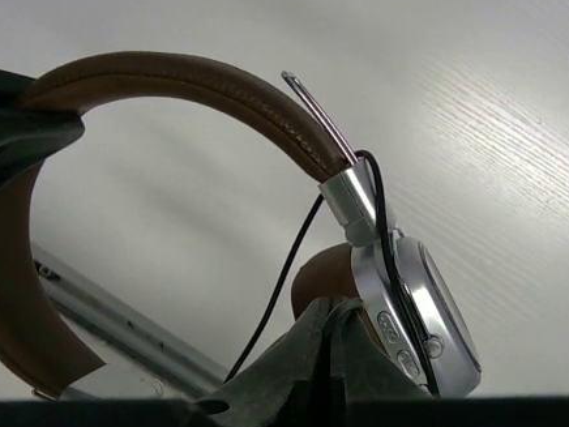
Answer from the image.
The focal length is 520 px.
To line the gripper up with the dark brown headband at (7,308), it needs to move twelve centimetres left.
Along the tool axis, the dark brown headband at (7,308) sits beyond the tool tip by two centimetres.
